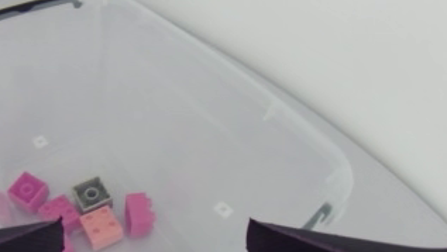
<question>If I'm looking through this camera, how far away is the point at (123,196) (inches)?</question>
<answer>Roughly 12.6in</answer>
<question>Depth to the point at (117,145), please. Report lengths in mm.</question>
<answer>Roughly 369mm</answer>
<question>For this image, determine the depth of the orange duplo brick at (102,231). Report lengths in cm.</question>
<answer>Roughly 26.1cm</answer>
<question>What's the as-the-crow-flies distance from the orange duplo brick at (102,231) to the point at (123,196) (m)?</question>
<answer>Roughly 0.063m</answer>
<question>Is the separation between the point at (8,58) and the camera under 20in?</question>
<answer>Yep</answer>
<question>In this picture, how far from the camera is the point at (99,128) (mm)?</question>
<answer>Roughly 375mm</answer>
